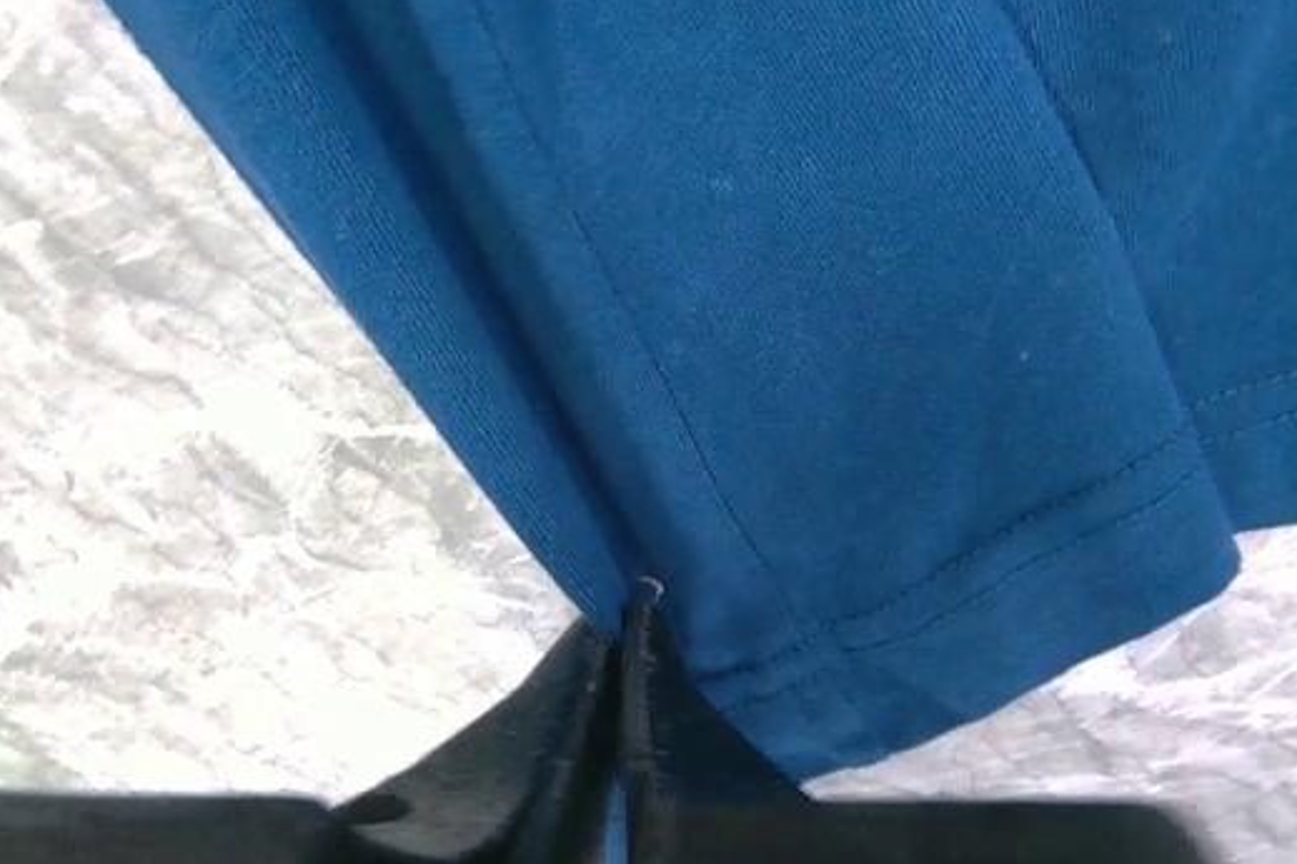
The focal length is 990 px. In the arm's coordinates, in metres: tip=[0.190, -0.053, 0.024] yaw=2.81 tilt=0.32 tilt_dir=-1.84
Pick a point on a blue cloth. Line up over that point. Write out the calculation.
Blue cloth: pixel (872, 279)
Where the gripper would land: (626, 568)
Error right in the picture: about 0.034 m
Error up in the picture: about 0.051 m
Picture right, in the arm's axes = (cos(yaw), sin(yaw)) = (cos(2.81), sin(2.81)) = (-0.946, 0.326)
Picture up, in the arm's axes = (-sin(yaw), cos(yaw)) = (-0.326, -0.946)
Move = error right * picture right + error up * picture up = 0.034 * (-0.946, 0.326) + 0.051 * (-0.326, -0.946) = (-0.049, -0.037) m
Target = tip + move = (0.190, -0.053) + (-0.049, -0.037) = (0.141, -0.090) m
Distance to move = sqrt((-0.049)^2 + (-0.037)^2) = 0.061 m
Lined up before moving (within 0.02 m)? 0.061 >= 0.02, so no
